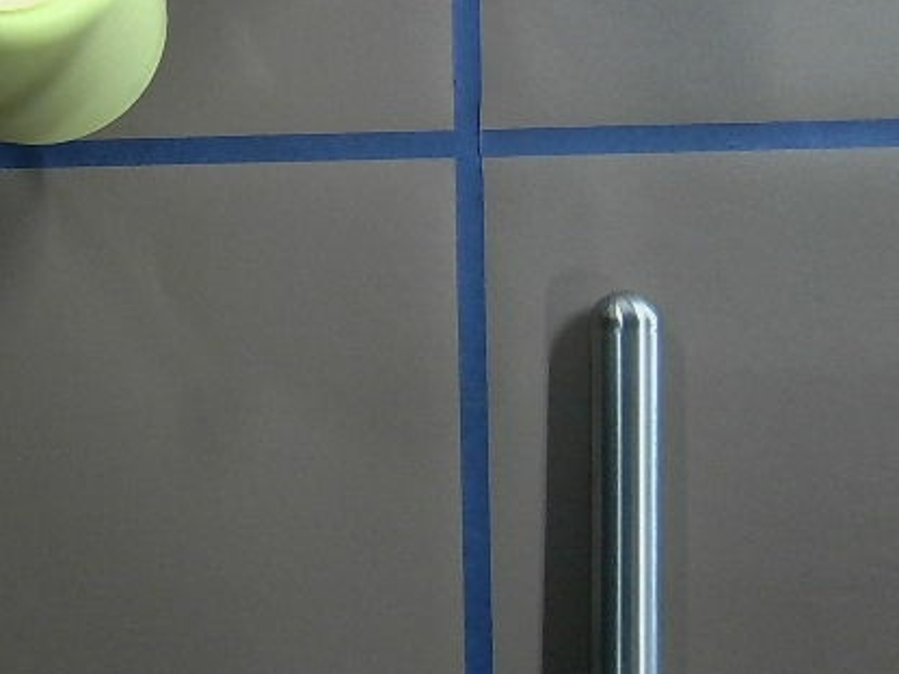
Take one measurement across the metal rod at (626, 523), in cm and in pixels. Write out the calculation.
Actual span ≈ 2.1 cm
Endpoints: (596, 524), (661, 523)
Span in pixels = √((661 − 596)² + (524 − 523)²) = 65 px
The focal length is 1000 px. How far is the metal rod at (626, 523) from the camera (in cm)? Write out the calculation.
Depth = focal length × actual span / span in pixels = 1000 × 2.1 / 65 = 32.3 cm
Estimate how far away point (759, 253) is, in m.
0.351
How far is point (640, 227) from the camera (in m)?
0.353
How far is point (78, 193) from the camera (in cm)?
36.1
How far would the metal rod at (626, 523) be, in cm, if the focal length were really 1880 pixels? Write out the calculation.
Depth = focal length × actual span / span in pixels = 1880 × 2.1 / 65 = 60.7 cm
